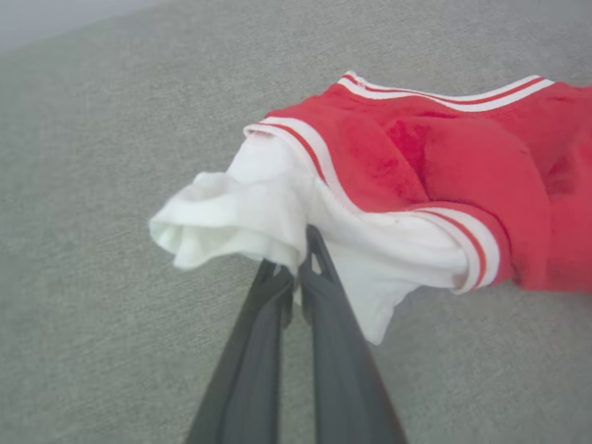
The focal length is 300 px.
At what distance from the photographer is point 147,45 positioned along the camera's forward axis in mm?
243

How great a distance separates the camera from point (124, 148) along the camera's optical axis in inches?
7.90

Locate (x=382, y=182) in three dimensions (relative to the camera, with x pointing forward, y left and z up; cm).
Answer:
(14.9, -4.3, 2.0)

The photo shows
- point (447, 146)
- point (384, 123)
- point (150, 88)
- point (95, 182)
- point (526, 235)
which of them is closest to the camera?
point (526, 235)

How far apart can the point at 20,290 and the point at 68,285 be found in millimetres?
28

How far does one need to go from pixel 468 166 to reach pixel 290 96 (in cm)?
12.9

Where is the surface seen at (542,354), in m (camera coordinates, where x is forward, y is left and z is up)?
(0.154, -0.133, -0.072)

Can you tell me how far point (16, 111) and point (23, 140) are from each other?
0.034 m

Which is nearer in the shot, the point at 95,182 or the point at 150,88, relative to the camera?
the point at 95,182

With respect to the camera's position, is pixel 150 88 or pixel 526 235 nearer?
pixel 526 235

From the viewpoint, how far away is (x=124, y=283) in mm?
168

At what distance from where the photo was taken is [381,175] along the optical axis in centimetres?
15.0

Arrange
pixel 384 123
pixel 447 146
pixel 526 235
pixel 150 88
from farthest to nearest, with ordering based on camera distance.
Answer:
pixel 150 88 > pixel 384 123 > pixel 447 146 > pixel 526 235

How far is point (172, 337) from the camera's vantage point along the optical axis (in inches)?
6.19

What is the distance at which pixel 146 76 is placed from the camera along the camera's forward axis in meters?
0.227

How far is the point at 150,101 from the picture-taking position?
0.216 m

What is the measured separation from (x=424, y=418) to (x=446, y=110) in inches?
6.73

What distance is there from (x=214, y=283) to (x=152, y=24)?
236 millimetres

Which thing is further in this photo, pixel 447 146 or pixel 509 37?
pixel 509 37

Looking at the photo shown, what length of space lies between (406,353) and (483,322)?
0.047 metres

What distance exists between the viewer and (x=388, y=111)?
0.582 ft

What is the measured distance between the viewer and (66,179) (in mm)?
194

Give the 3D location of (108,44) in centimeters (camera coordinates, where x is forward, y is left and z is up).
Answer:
(24.9, 15.6, 14.9)
